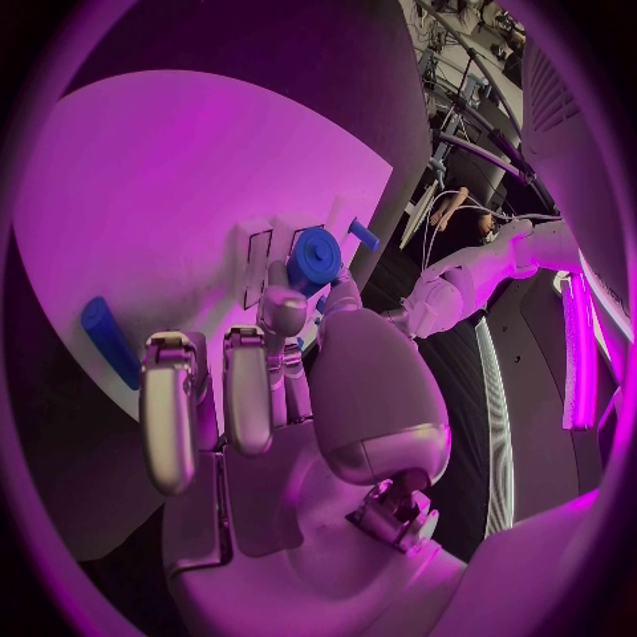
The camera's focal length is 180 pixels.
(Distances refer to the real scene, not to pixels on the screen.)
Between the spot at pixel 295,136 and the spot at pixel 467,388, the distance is 2142mm.
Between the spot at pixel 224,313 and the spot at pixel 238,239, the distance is 53mm.
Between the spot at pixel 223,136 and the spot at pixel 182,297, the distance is 76mm.
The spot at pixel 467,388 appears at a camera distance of 1368mm.
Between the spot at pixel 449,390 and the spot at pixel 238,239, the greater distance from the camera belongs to the spot at pixel 449,390.
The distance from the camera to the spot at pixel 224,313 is 133mm.
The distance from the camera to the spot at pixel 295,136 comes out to 90mm.
